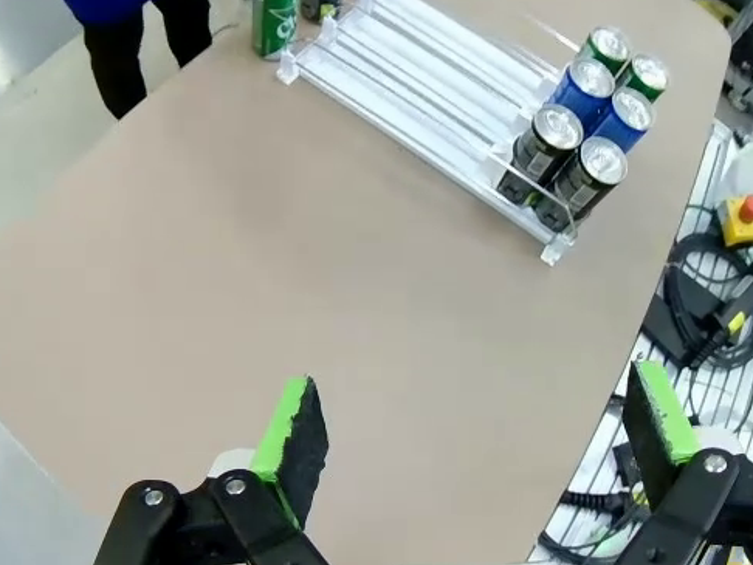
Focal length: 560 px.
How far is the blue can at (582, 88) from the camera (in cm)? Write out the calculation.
Actual size ≈ 5.3 cm
Endpoints: (565, 77), (607, 106)
Size in pixels = √((607 - 565)² + (106 - 77)²) = 51 px
Distance = focal length · actual size / size in pixels = 560 · 5.3 / 51 = 58.2 cm
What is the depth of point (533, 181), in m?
0.56
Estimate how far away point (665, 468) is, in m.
0.11
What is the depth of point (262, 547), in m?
0.08
